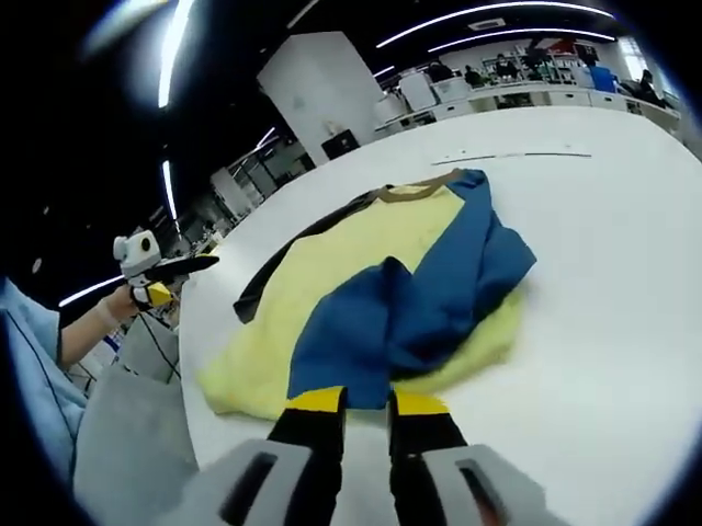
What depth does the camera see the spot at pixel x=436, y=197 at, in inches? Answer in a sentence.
From the lens, the spot at pixel x=436, y=197 is about 10.2 inches away.
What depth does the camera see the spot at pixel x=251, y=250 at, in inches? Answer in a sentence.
From the lens, the spot at pixel x=251, y=250 is about 22.6 inches away.
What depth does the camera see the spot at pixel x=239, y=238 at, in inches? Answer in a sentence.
From the lens, the spot at pixel x=239, y=238 is about 34.7 inches away.
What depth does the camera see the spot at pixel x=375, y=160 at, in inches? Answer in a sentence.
From the lens, the spot at pixel x=375, y=160 is about 24.1 inches away.
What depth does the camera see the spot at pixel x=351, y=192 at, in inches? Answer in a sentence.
From the lens, the spot at pixel x=351, y=192 is about 18.5 inches away.
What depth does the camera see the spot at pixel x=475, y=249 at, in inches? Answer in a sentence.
From the lens, the spot at pixel x=475, y=249 is about 5.7 inches away.
